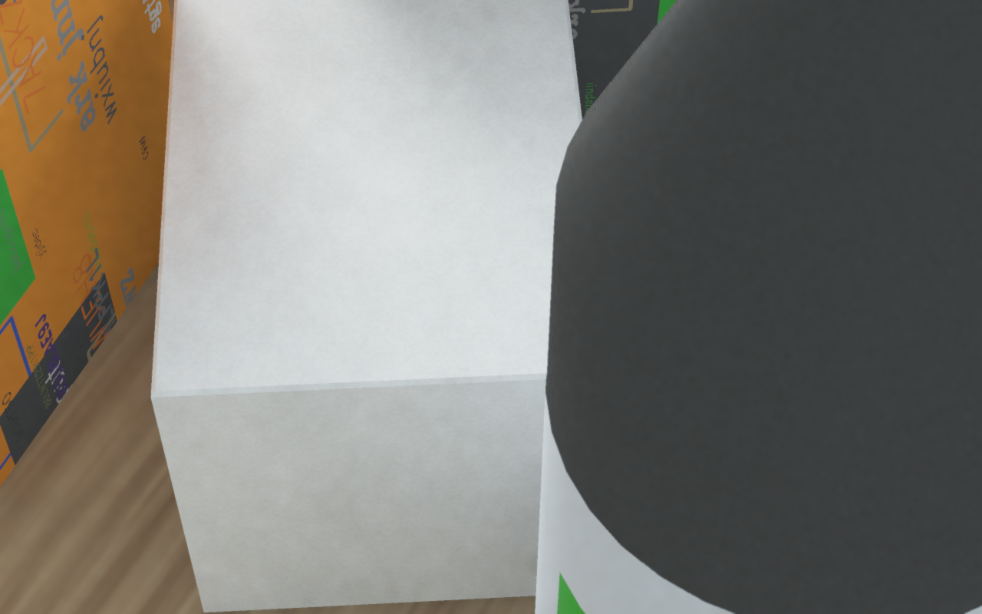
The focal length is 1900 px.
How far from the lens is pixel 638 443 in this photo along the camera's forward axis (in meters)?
0.228

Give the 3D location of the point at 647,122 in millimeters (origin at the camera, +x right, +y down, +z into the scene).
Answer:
(18, -21, 215)

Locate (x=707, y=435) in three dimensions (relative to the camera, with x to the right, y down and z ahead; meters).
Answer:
(0.025, 0.015, 0.216)

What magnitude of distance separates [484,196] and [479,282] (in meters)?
0.021

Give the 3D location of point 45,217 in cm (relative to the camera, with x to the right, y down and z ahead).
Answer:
(-9.5, -1.9, 40.5)

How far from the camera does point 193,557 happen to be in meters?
0.390

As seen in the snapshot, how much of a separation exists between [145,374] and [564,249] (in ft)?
0.775

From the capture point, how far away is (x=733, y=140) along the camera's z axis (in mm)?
202

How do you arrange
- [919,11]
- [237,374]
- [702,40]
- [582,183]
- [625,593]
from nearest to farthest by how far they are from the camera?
[919,11], [702,40], [582,183], [625,593], [237,374]

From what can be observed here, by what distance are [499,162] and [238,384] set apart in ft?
0.235

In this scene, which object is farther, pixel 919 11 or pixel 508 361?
pixel 508 361

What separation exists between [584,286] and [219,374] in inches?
5.35

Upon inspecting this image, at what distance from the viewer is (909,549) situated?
0.224 meters

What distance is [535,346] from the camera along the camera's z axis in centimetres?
35.0

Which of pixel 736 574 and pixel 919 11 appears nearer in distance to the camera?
pixel 919 11

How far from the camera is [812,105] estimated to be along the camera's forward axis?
19.4cm

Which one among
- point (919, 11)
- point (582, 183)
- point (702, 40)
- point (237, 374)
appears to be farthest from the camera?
point (237, 374)

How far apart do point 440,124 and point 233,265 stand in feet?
0.174

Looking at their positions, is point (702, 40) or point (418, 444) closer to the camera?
point (702, 40)

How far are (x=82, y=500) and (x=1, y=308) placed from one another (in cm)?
5.1

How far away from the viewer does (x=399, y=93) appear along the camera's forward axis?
0.388 meters

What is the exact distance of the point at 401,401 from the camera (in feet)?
1.146

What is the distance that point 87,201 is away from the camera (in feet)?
1.381
